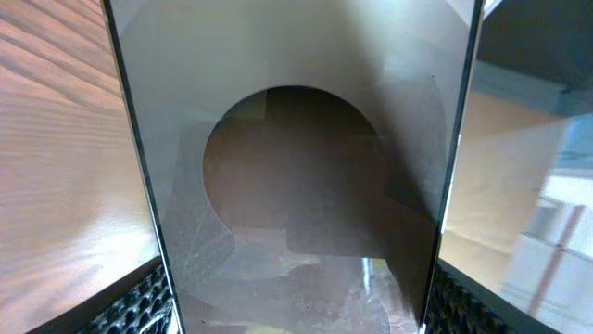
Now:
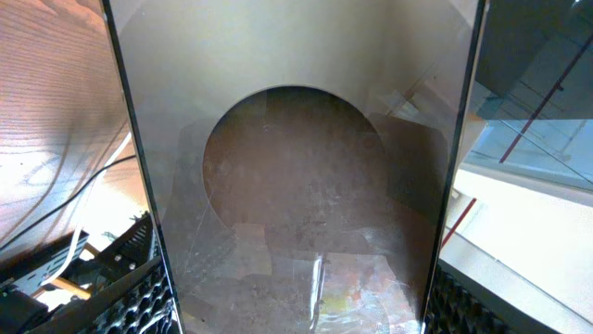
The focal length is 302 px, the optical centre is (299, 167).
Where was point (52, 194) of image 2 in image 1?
hidden
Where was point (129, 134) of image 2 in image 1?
hidden
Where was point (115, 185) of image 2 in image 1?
hidden
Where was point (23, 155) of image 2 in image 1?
[135, 237]
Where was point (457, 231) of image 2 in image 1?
[567, 247]
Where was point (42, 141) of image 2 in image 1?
[146, 223]
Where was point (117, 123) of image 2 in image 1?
hidden
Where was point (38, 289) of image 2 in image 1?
out of view
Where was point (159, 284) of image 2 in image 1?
on the gripper
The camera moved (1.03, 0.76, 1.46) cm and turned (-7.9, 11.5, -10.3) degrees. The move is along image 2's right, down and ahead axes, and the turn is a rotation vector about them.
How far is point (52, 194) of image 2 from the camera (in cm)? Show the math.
Match in image 1: hidden, so can't triangulate
Depth by eye ≈ 44.5 cm
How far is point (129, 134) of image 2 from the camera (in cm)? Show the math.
Match in image 1: hidden, so can't triangulate
Depth by eye ≈ 56.0 cm
